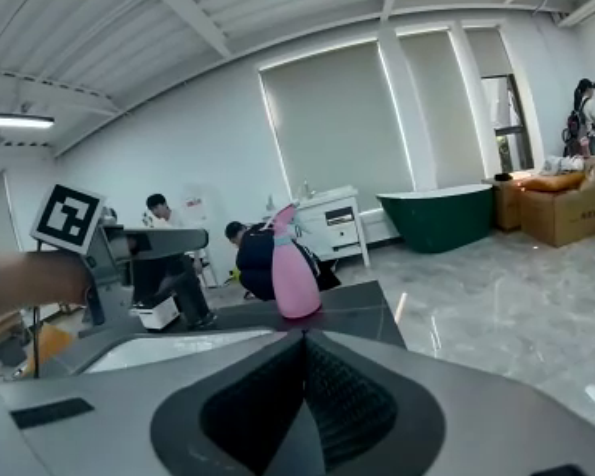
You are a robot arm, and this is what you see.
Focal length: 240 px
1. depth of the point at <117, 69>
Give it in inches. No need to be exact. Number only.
83
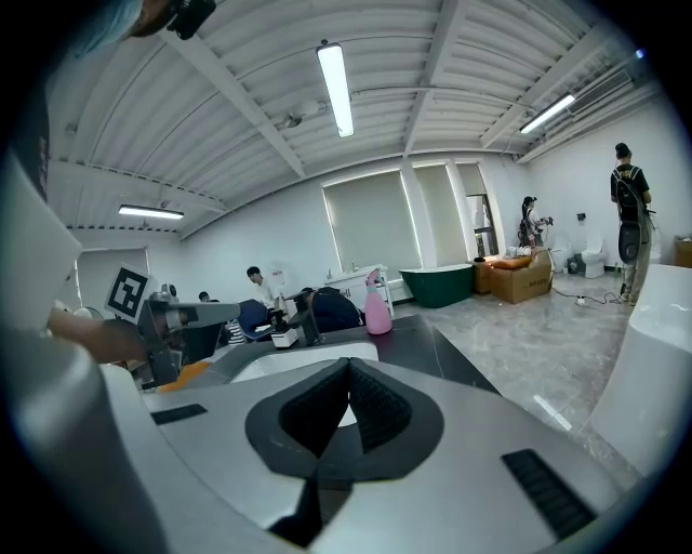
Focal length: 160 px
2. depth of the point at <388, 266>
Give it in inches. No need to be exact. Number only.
123
